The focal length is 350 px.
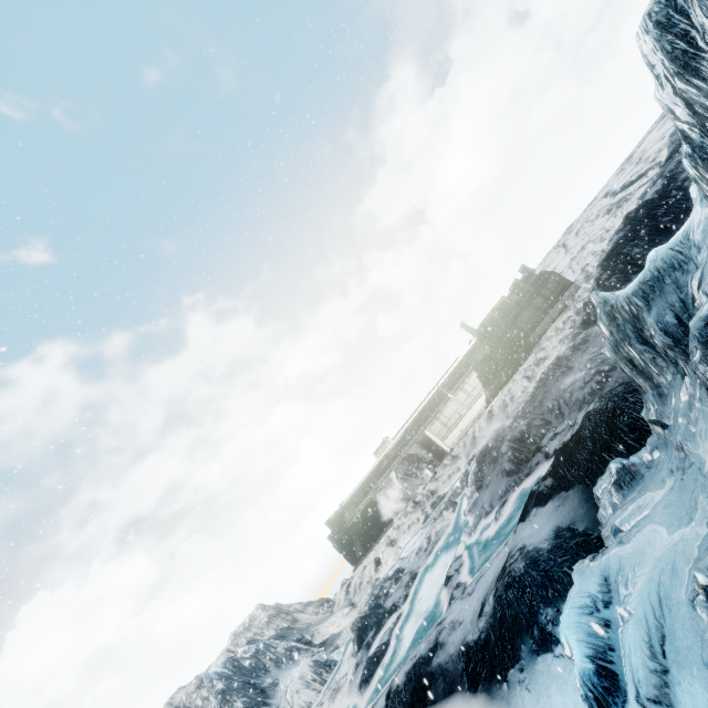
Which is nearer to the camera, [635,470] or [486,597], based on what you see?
[635,470]

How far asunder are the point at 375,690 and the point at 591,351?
16.2 meters

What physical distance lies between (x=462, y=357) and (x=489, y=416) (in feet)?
29.0

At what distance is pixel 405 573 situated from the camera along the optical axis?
19.2m

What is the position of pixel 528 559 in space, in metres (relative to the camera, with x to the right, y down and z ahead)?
(4.01, 4.72, 8.14)

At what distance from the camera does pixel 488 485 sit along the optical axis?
641 inches

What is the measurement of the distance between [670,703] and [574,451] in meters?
6.36

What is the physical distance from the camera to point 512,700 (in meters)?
6.55

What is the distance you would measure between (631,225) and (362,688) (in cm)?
2565

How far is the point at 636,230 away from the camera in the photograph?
19.1m

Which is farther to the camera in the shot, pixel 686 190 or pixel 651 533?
pixel 686 190

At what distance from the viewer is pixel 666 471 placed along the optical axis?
214 inches

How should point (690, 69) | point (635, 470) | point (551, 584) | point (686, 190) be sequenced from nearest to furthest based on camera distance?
point (690, 69) < point (635, 470) < point (551, 584) < point (686, 190)

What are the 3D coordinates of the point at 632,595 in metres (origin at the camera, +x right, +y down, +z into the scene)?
(3.88, 3.37, 4.94)

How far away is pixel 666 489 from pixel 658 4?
6090 millimetres

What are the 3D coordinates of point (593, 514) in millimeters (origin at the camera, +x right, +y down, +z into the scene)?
(5376, 3613, 7945)

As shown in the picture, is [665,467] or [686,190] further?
[686,190]

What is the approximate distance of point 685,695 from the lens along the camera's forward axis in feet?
12.6

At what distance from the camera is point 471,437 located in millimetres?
28031

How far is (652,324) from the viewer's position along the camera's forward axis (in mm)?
5148

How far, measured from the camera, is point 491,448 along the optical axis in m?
16.9

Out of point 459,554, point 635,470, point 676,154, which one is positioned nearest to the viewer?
point 635,470

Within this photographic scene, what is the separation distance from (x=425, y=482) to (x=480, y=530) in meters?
16.6
